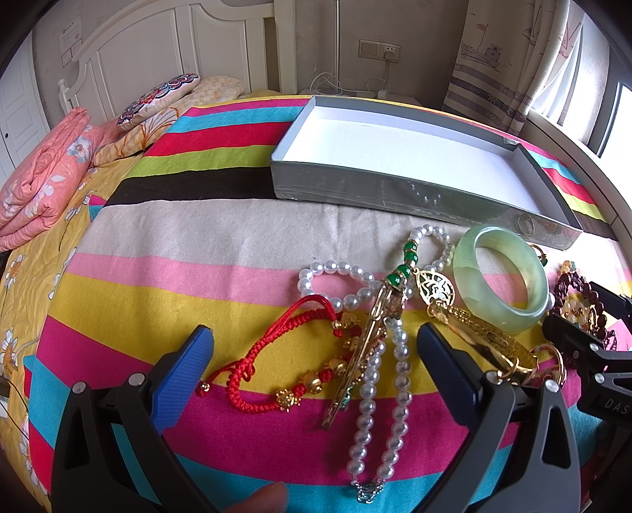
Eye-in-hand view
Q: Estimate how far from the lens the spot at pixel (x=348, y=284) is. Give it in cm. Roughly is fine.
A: 13 cm
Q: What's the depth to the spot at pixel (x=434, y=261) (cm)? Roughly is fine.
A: 14 cm
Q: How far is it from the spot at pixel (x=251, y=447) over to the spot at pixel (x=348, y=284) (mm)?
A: 100 mm
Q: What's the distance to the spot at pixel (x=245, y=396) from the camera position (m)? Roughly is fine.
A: 0.10 m
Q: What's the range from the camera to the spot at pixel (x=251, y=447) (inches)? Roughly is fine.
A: 3 in
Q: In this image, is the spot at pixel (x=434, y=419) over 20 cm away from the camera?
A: No
